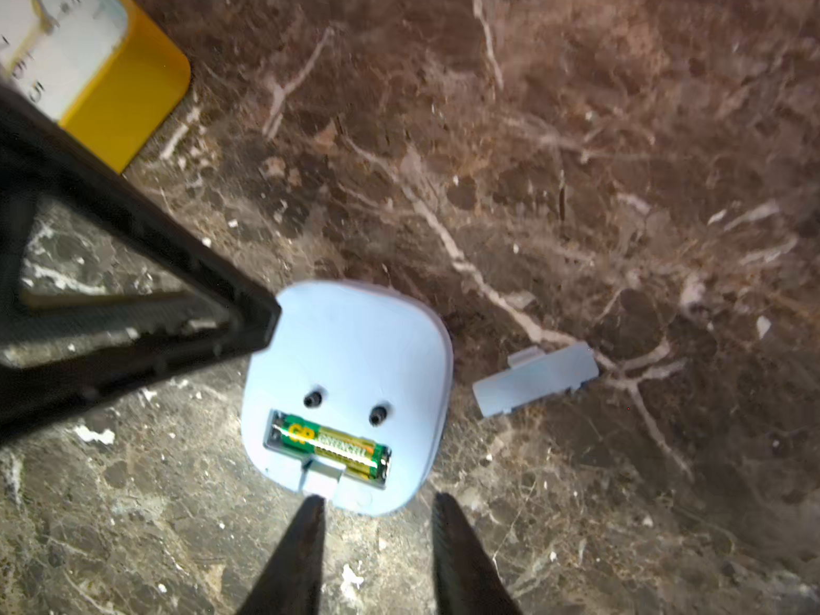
> my fingertips and the yellow clock at column 116, row 94: how far apart? Round it.
About 0.24 metres.
